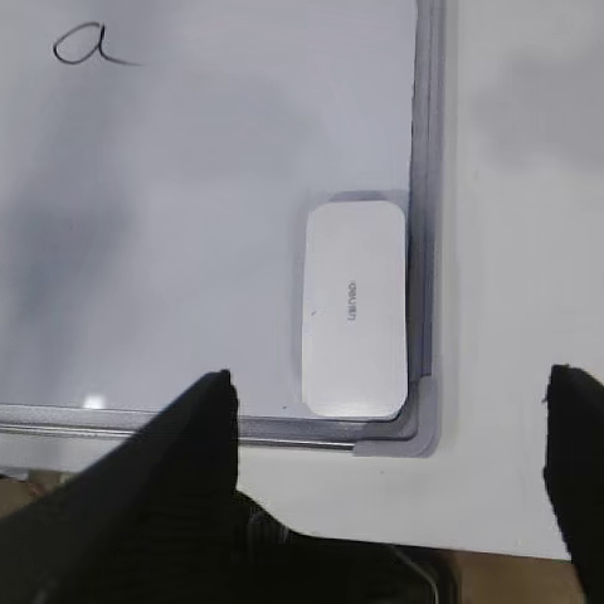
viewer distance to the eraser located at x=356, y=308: 15.1 in.
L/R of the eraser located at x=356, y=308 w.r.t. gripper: Left.
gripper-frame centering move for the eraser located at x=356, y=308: Left by 0.6 in, down by 4.0 in.
